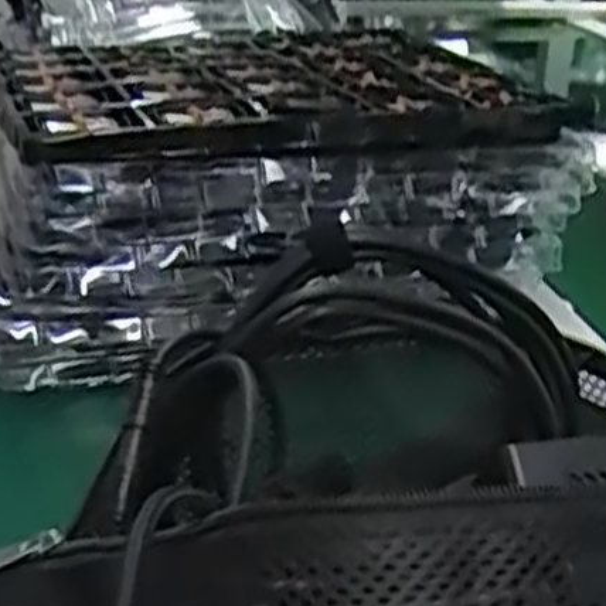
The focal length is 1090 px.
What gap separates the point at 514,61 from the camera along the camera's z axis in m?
1.661

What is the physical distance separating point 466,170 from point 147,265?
16.3 centimetres

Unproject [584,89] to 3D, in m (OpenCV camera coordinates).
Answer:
(0.434, -0.330, 1.705)

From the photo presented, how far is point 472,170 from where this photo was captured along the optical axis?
53.6 cm

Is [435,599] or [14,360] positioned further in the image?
[14,360]

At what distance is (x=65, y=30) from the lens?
747 mm

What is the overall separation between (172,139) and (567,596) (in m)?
0.276

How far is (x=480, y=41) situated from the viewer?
1.641m

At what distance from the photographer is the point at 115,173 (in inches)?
18.39

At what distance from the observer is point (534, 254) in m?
0.567

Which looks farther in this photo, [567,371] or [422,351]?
[422,351]

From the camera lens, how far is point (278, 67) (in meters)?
0.615

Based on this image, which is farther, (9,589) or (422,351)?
(422,351)

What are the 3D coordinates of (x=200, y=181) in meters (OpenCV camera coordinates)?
(-0.046, -0.054, 0.490)

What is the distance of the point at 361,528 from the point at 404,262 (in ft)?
0.467

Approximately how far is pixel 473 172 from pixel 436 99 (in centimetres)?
4.7

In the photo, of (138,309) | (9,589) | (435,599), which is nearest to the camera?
(435,599)

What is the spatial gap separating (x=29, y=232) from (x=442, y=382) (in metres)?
0.222

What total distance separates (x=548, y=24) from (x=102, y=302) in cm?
120.7

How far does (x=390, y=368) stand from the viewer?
554mm

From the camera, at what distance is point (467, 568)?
10.28 inches

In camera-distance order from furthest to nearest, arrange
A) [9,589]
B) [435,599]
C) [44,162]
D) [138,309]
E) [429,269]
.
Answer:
[138,309] → [44,162] → [429,269] → [9,589] → [435,599]

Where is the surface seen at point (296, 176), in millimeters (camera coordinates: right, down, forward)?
(-3, -58, 501)
